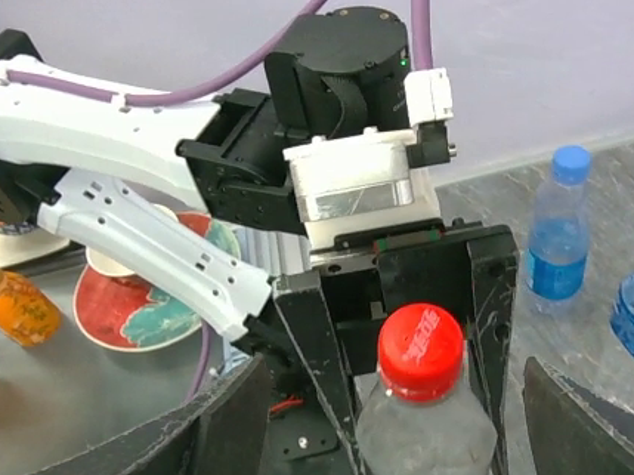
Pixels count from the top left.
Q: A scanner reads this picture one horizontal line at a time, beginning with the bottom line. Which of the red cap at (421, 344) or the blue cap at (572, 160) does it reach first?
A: the red cap
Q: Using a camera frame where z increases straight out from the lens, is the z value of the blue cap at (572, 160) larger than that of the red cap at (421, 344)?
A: yes
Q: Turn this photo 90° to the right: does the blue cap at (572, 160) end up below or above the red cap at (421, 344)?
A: below
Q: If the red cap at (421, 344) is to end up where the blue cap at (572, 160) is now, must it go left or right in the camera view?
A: right
